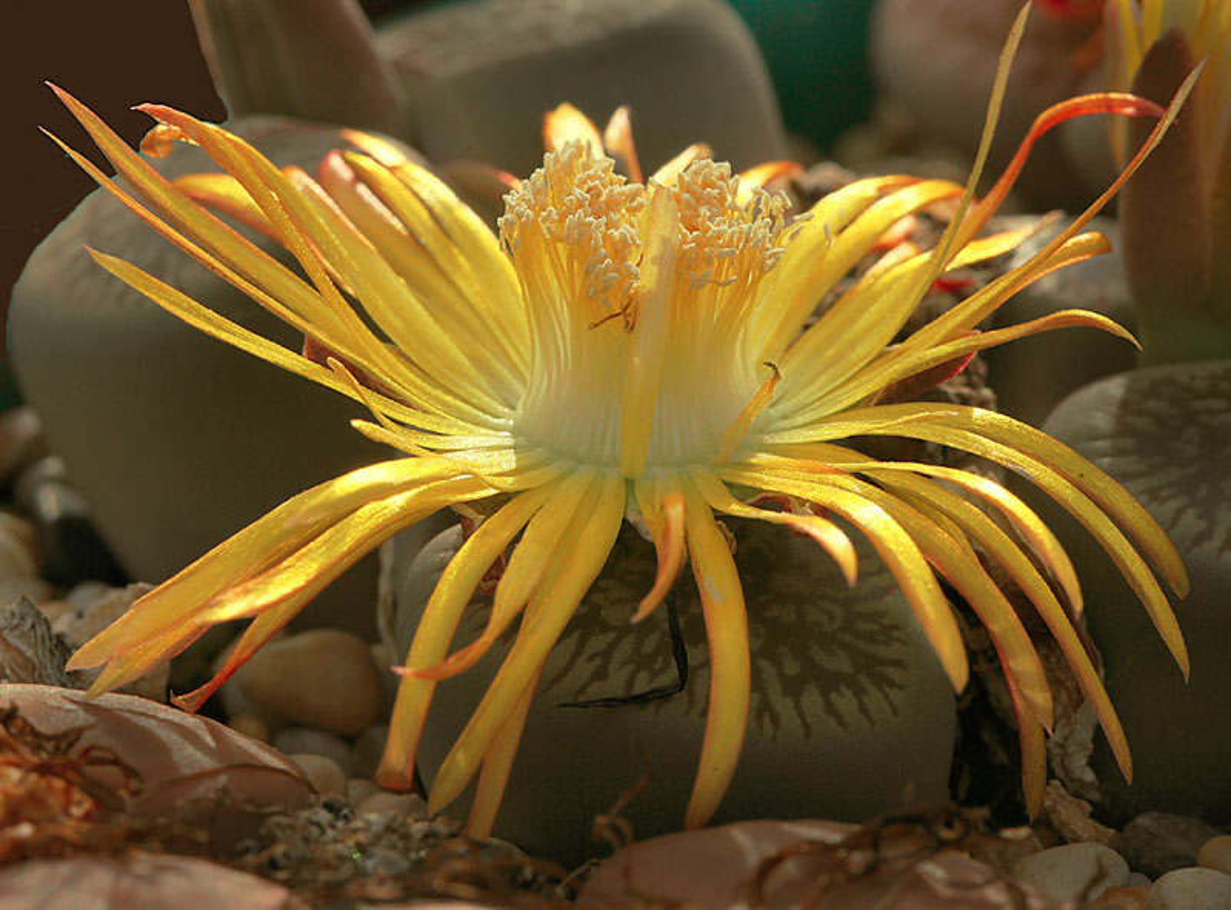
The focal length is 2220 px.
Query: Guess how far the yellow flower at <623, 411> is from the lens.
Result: Approx. 7.0 centimetres
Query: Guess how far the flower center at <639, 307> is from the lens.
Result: Approx. 7.1 centimetres
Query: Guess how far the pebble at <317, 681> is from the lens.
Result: Approx. 8.5 centimetres
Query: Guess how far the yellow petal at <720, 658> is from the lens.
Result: Approx. 6.4 centimetres
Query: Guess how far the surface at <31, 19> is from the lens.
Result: Approx. 9.8 centimetres
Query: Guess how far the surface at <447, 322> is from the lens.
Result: Approx. 7.9 centimetres
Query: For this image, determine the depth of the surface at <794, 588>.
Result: Approx. 7.1 centimetres
